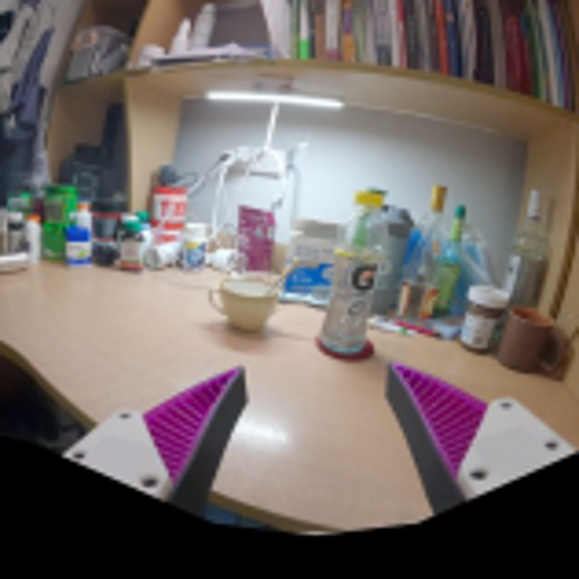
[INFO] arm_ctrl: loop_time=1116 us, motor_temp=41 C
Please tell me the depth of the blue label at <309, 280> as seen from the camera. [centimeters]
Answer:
71.6 cm
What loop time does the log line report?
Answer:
The log line reports a loop time of 1116 us.
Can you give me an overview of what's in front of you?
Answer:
I'm looking at a light wood desk with a pale cup and a clear bottle near the middle. Small bottles and containers are lined up on the left, and more bottles, a jar and a brown mug stand on the right. Above them is a lit strip lamp under a shelf of books.
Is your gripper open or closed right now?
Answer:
It is open, with its two fingers spread well apart.
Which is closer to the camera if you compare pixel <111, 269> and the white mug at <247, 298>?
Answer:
The white mug at <247, 298>
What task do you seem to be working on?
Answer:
Possibly moving the cup or bottle
